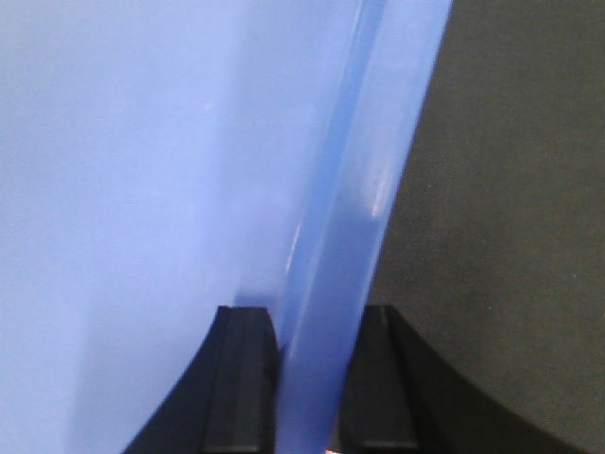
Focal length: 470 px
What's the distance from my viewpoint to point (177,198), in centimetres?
14.8 cm

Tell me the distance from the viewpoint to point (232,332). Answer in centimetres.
9.7 cm

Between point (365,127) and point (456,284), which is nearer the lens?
point (365,127)

